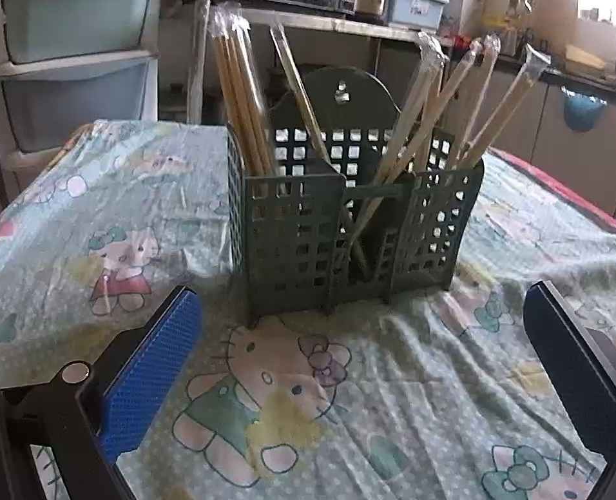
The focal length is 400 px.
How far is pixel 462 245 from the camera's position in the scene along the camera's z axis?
0.377 meters

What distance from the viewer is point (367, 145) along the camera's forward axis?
0.305 m

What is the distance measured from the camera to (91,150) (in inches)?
19.38

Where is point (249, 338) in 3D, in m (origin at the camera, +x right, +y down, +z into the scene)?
(-0.038, 0.058, 0.253)

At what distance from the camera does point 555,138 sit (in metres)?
1.259

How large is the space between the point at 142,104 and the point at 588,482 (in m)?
0.852

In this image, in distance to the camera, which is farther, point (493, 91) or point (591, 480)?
point (493, 91)

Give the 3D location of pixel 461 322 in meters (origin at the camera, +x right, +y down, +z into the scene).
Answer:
(0.111, 0.057, 0.277)

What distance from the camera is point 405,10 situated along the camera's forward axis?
3.828 ft

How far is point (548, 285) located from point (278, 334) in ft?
0.626

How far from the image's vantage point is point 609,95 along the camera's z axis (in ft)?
3.440

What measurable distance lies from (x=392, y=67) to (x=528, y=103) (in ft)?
2.105

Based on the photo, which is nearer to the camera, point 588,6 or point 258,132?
point 258,132

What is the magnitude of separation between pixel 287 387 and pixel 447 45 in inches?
60.29

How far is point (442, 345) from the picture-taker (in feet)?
0.846

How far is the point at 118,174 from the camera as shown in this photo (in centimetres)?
45.2

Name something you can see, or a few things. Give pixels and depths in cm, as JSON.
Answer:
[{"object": "tabletop", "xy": [357, 417], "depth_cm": 20.8}]

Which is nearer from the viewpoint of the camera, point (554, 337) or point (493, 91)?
point (554, 337)
